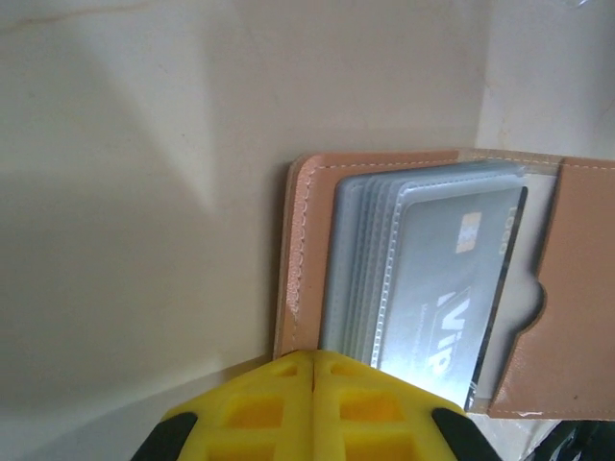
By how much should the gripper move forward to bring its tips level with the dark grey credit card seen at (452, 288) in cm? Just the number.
1.9
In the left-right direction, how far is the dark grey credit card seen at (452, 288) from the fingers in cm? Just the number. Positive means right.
3.9
